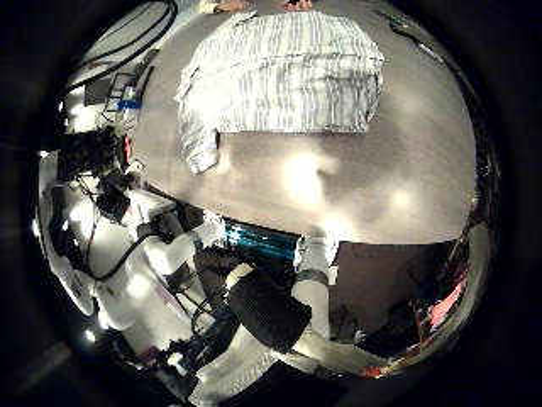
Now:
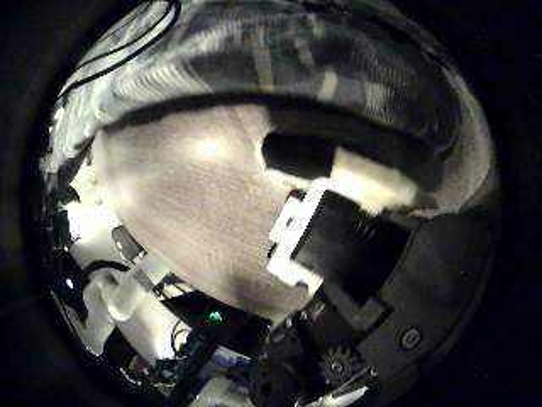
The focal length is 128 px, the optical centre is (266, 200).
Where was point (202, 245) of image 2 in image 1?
[283, 176]
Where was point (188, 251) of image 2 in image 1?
[271, 184]
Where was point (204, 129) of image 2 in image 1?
[294, 136]
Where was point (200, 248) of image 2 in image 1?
[281, 178]
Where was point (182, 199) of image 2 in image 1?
[280, 157]
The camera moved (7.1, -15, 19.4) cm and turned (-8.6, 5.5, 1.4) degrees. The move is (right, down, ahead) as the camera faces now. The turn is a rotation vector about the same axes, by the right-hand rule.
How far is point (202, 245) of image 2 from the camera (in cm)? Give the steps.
Match in image 1: (283, 176)
Lens distortion: too large to triangulate
Depth ≈ 11.0 cm
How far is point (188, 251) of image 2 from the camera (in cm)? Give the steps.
Match in image 1: (271, 184)
Lens distortion: too large to triangulate
Depth ≈ 12.8 cm
